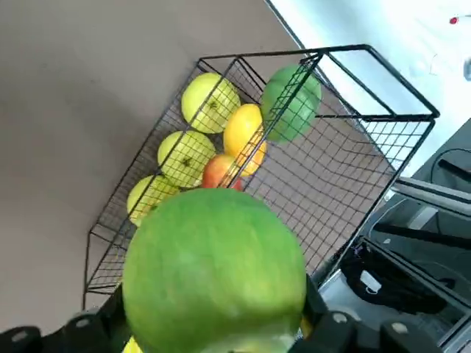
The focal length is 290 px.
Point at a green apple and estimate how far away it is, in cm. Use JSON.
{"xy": [210, 120], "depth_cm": 51.6}
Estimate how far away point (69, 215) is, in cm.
58.7
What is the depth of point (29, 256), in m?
0.585
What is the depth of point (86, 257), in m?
0.490
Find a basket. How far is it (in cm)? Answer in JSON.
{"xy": [322, 179], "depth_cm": 69.3}
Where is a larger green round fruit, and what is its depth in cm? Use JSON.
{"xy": [215, 275], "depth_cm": 9.8}
